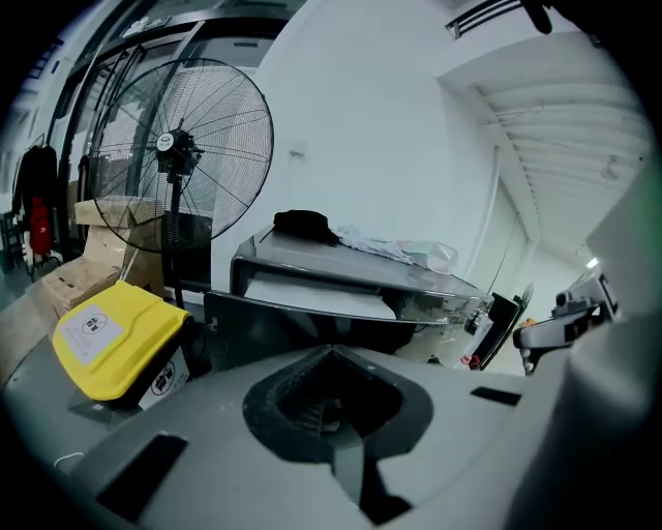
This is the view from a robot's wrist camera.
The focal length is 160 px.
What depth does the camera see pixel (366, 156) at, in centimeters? 81.8
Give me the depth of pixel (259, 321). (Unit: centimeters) 11.2
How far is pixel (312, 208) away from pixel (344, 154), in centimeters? 37.3
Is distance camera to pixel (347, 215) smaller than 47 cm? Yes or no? no
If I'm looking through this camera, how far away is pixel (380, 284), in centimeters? 17.9
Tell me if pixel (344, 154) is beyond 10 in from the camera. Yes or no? yes
